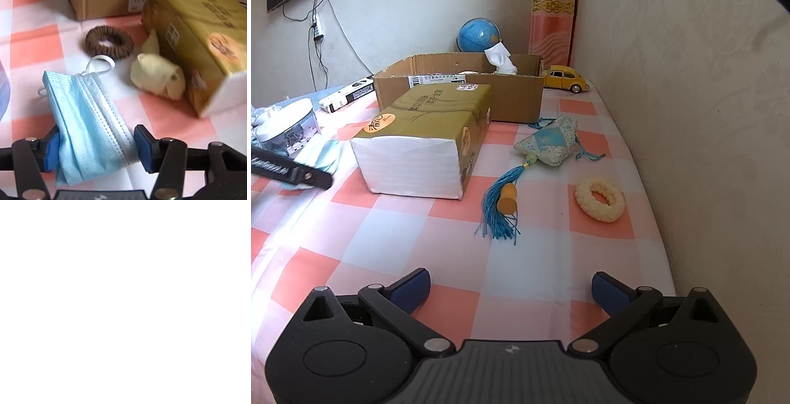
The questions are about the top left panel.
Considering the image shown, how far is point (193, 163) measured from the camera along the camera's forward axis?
9.7 cm

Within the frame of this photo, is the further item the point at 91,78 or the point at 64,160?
the point at 91,78

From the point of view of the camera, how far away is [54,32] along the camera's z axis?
22.8 cm

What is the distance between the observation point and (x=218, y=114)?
0.194 meters

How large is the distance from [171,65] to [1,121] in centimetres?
14.8

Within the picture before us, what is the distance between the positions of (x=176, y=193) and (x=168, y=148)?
3.3 centimetres

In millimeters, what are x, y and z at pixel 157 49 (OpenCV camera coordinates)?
(32, -47, 205)

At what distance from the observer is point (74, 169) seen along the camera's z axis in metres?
0.124

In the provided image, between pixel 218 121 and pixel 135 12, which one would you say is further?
pixel 135 12

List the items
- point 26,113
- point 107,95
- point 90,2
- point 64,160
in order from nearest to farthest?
point 64,160
point 107,95
point 26,113
point 90,2

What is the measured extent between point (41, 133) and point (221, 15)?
0.601ft

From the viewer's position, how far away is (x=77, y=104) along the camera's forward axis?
0.470 feet

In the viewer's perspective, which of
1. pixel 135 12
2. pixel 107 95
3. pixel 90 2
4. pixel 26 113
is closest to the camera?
pixel 107 95

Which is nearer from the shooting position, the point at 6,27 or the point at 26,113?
the point at 26,113

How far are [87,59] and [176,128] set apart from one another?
0.341ft

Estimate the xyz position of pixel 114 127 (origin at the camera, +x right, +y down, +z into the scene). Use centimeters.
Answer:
(-0.5, 1.6, 13.5)

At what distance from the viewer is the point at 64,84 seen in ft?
0.487

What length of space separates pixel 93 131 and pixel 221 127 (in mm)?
118

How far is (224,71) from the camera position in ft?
0.474

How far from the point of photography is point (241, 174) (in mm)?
70

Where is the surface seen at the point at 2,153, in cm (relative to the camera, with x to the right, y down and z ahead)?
(-5.3, 2.5, 8.8)

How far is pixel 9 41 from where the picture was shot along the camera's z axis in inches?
8.50

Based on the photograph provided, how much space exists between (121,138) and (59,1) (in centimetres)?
21.2
